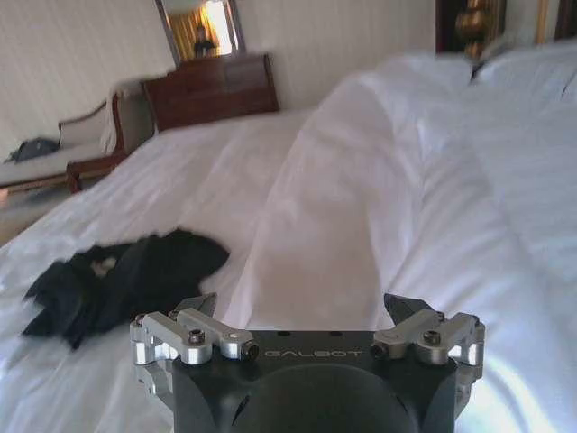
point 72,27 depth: 3276 millimeters
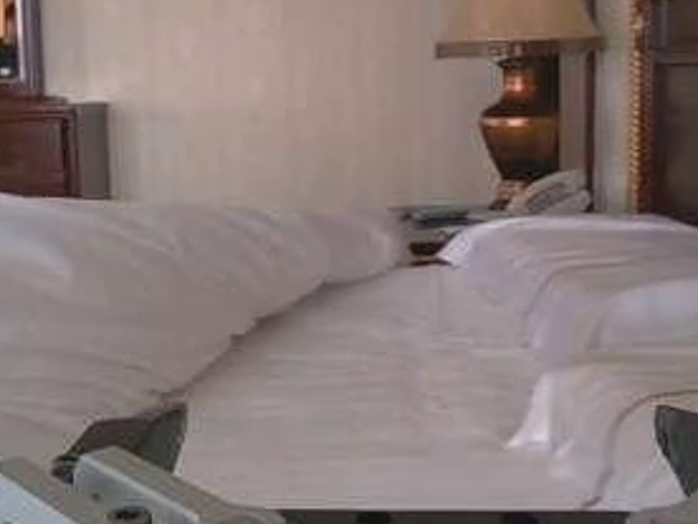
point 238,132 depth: 3731 millimeters
